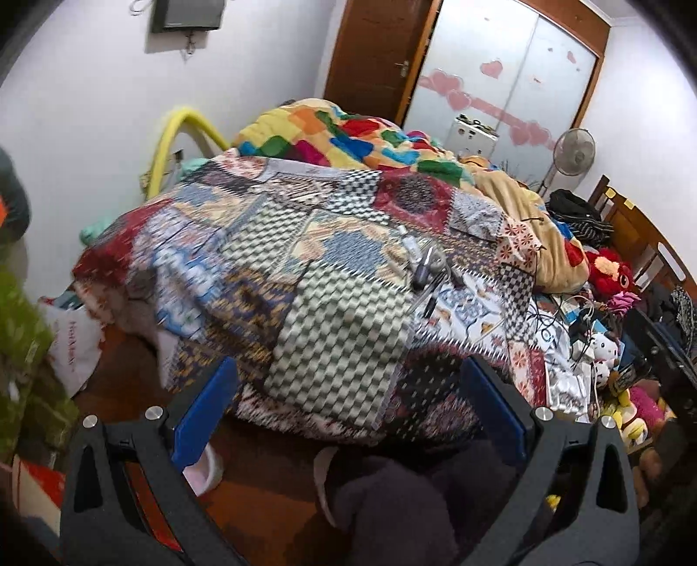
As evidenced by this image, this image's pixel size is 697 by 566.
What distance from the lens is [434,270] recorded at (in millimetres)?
506

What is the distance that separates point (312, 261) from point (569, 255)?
2.908 feet

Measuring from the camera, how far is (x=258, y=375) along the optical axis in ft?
1.31

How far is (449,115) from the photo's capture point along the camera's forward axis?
5.999 ft

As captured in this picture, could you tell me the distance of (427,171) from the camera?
71.2cm

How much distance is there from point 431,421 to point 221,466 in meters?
0.58

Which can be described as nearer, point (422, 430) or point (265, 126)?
point (422, 430)

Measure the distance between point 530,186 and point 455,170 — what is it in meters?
1.77

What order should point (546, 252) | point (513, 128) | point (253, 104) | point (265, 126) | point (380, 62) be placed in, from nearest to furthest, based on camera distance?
1. point (546, 252)
2. point (265, 126)
3. point (253, 104)
4. point (513, 128)
5. point (380, 62)

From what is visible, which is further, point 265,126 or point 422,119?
point 422,119

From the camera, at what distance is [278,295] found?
40.7 cm

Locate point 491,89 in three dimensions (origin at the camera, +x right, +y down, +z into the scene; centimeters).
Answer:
(117.9, -158.7, 155.9)

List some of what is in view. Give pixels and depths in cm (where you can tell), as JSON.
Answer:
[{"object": "patchwork bed cover", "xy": [279, 279], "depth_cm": 43.1}, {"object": "white plastic bag", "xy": [74, 348]}]

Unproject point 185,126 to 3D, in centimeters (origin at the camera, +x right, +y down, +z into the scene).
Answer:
(-86.6, -81.5, 104.3)

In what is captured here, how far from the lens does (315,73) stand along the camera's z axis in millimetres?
2211

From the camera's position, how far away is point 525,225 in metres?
0.64

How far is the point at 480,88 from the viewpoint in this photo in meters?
1.58

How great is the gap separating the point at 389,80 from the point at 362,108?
0.45 metres
